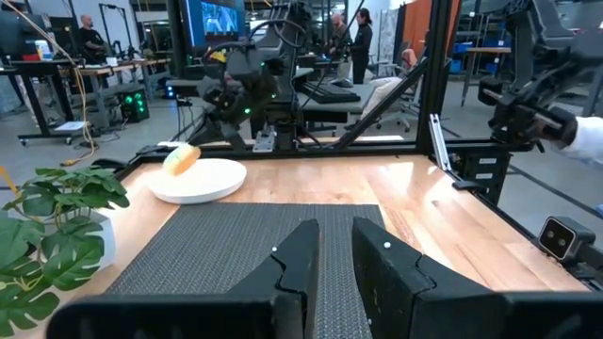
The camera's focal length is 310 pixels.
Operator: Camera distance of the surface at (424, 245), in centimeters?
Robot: About 43.9cm.
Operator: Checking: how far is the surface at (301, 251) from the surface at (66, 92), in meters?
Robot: roughly 5.053m
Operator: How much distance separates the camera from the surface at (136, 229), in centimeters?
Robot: It's roughly 49.1cm from the lens.
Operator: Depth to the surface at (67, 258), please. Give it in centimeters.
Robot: 31.2cm from the camera.
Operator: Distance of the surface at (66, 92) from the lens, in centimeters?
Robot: Looks like 393.0cm.
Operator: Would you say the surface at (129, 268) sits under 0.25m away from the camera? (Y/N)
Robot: N
